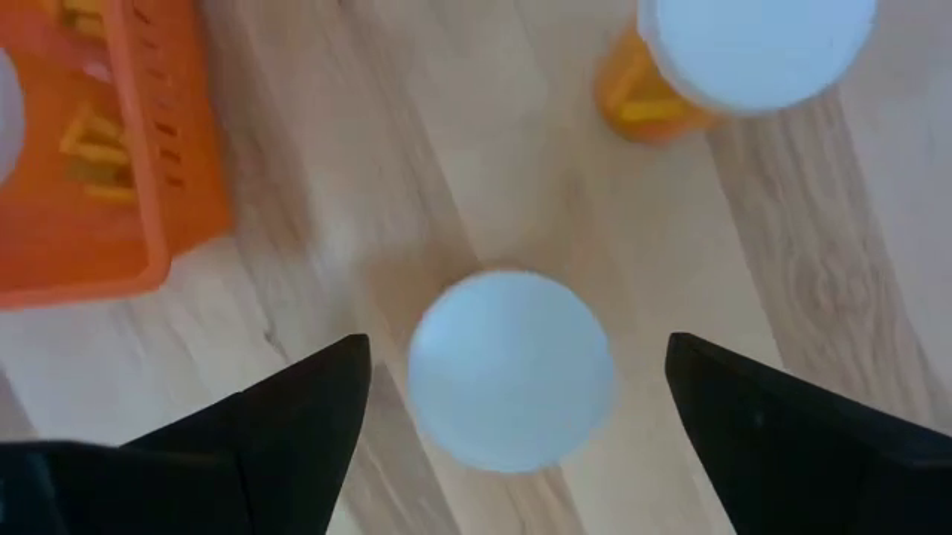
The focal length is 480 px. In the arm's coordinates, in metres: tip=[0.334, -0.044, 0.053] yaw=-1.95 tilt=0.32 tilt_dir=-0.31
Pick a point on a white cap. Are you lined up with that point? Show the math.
White cap: at (510, 369)
Where the gripper would land: (524, 356)
Offset right in the picture ≈ -0.004 m
Offset up in the picture ≈ -0.001 m
Picture right, in the arm's axes = (cos(yaw), sin(yaw)) = (cos(-1.95), sin(-1.95)) = (-0.370, -0.929)
Picture up, in the arm's axes = (-sin(yaw), cos(yaw)) = (0.929, -0.370)
Move = offset right × picture right + offset up × picture up = -0.004 × (-0.370, -0.929) + (-0.001) × (0.929, -0.370) = (0.001, 0.004) m
Target = tip + move = (0.334, -0.044) + (0.001, 0.004) = (0.335, -0.040) m
Length of the move = √(0.001² + 0.004²) = 0.004 m
Lined up (within 0.02 m)? 0.004 < 0.02, so yes
